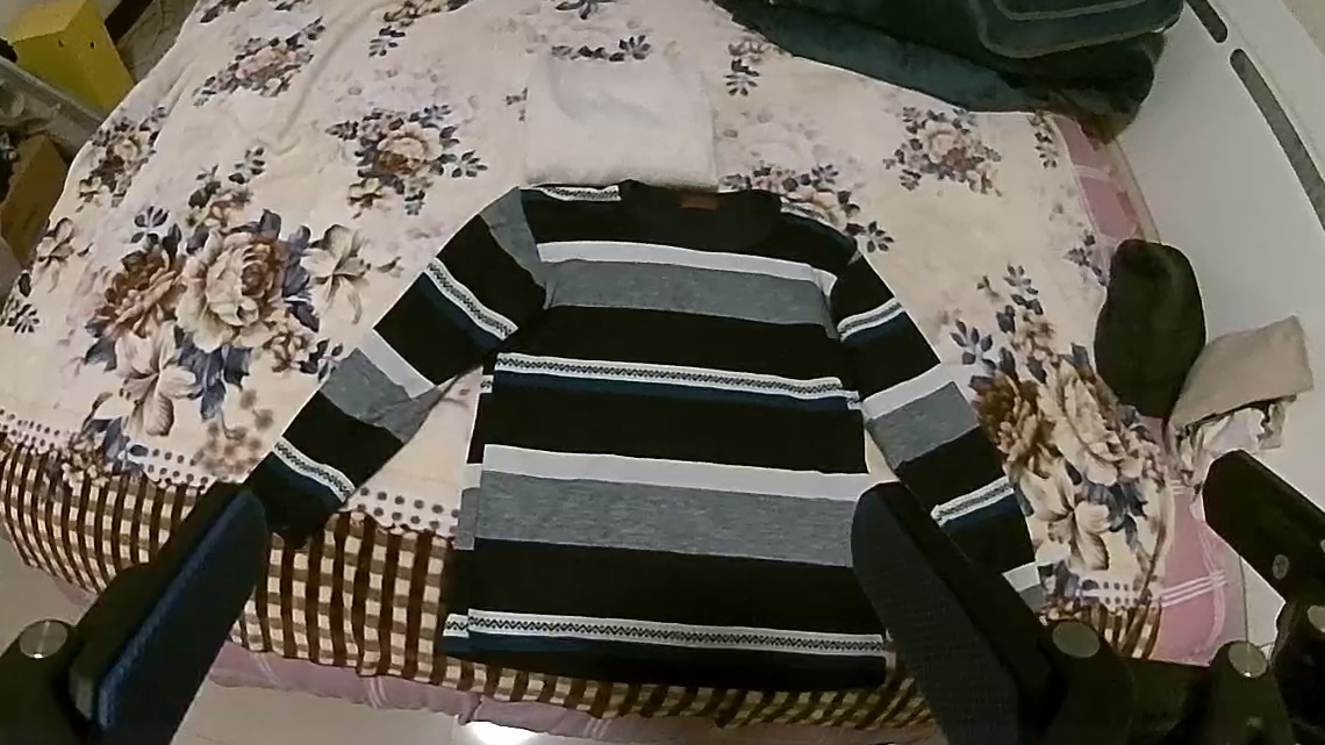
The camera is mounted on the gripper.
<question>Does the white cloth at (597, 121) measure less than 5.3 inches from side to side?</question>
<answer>no</answer>
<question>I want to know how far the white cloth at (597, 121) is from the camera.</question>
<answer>Close to 37 inches.</answer>
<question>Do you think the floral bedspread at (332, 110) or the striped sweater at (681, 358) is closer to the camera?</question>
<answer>Closer: the striped sweater</answer>
